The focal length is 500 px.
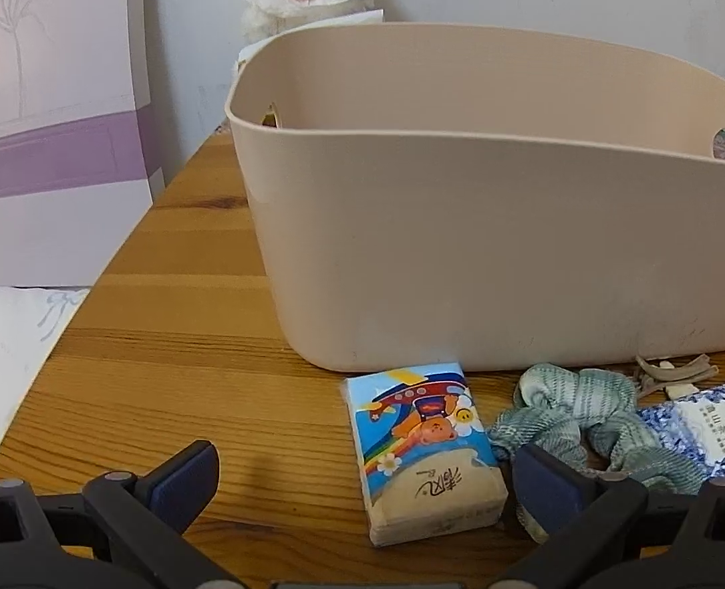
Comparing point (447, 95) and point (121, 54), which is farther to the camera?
point (121, 54)

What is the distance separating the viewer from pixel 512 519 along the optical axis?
16.8 cm

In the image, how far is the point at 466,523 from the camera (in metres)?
0.159

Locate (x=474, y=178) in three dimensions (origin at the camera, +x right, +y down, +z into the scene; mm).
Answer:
(33, -34, 142)

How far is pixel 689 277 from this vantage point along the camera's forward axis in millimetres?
171

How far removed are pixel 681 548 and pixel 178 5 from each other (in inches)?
27.78

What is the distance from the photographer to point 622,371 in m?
0.214

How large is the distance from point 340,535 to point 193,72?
0.628 metres

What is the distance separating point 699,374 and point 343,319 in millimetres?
181

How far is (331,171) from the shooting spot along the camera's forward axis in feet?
0.474

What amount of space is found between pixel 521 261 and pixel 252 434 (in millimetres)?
129

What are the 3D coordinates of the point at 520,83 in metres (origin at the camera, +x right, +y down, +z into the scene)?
(0.108, -0.147, 0.312)

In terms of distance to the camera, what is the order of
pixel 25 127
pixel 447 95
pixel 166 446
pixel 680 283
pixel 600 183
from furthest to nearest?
pixel 25 127 → pixel 447 95 → pixel 166 446 → pixel 680 283 → pixel 600 183

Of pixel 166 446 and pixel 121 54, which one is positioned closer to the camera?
pixel 166 446

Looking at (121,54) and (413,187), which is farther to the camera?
(121,54)

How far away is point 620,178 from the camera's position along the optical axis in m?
0.139

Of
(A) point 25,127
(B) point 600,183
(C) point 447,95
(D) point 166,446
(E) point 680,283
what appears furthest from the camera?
(A) point 25,127

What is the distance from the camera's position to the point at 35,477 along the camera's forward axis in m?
0.182

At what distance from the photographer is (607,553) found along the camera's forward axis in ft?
0.228

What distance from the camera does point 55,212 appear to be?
623mm

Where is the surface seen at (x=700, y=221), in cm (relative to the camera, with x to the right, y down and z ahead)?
(12.2, -2.9, 15.0)

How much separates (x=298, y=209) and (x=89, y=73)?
1.799 feet

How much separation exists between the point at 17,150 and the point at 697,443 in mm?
799
